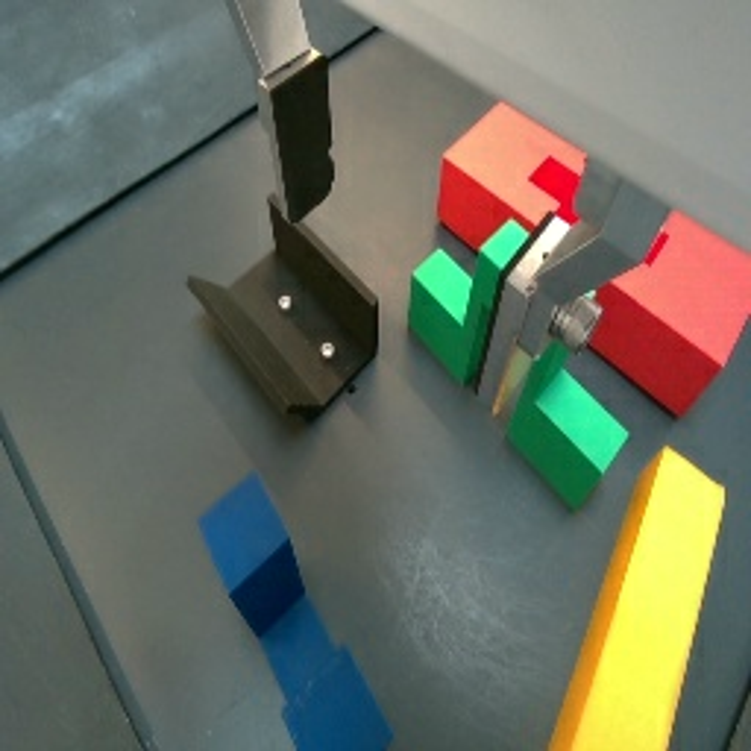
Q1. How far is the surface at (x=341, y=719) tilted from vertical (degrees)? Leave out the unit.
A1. 89

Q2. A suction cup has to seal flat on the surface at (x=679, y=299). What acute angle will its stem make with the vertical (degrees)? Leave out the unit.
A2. 1

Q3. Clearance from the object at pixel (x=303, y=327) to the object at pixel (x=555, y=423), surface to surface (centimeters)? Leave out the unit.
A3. 10

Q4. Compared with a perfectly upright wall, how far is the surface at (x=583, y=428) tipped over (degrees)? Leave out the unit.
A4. 90

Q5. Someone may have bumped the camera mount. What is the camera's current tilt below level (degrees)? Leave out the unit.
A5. 56

